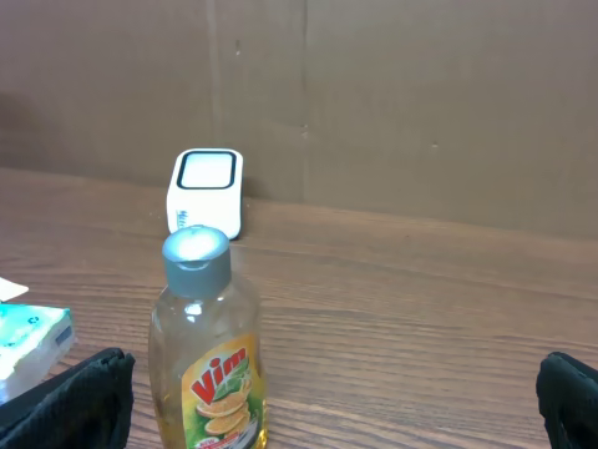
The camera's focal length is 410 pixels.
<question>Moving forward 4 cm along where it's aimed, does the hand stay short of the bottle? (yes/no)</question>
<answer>yes</answer>
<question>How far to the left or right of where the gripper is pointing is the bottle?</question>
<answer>left: 7.1 cm</answer>
